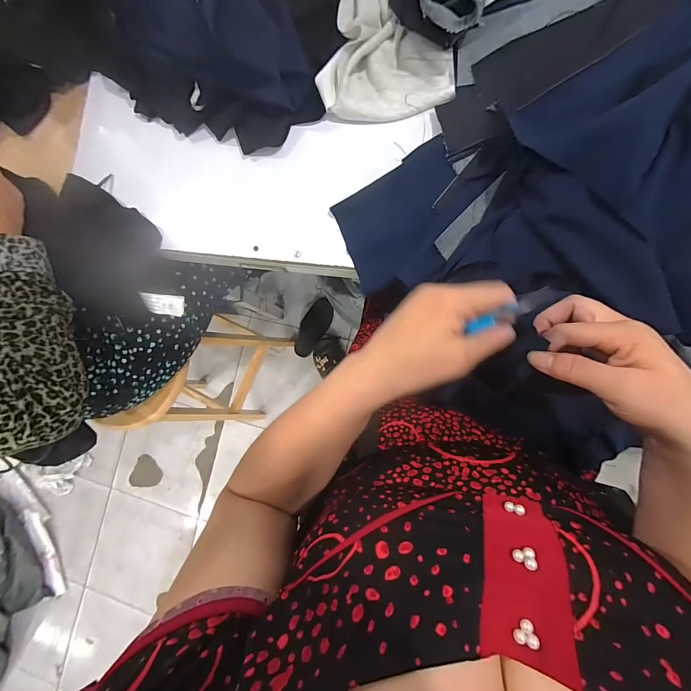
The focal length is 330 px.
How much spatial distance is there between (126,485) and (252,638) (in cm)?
154.3

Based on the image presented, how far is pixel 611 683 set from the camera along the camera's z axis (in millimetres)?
149

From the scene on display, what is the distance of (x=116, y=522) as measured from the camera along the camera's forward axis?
1.401 m

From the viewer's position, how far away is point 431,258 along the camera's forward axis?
1.436ft

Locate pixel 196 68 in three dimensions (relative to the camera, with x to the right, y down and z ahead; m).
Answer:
(-0.205, -0.383, 0.463)

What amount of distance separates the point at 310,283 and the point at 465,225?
2.969 ft

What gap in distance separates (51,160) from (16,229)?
27.7 cm

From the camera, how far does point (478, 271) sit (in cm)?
39.6

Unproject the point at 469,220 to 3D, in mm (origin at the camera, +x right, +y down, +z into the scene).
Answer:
(160, -162, 432)

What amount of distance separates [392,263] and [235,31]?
1.136ft

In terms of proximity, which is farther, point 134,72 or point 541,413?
point 134,72

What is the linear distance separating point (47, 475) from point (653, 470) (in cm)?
186.9

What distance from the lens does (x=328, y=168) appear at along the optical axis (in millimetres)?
502

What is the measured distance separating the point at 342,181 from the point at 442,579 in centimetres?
49.1

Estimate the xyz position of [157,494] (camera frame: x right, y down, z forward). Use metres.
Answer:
(-0.769, 0.608, 1.370)

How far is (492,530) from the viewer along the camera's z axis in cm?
19.7

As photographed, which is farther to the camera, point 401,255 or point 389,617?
point 401,255

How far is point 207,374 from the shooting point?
133.9 centimetres

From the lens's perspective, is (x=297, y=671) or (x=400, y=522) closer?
(x=297, y=671)

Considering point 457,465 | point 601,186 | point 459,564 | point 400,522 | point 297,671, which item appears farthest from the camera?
point 601,186

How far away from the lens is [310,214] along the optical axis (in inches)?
19.73

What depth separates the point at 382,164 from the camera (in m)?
0.490

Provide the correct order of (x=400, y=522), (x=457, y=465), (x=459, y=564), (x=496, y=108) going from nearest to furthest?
(x=459, y=564) < (x=400, y=522) < (x=457, y=465) < (x=496, y=108)
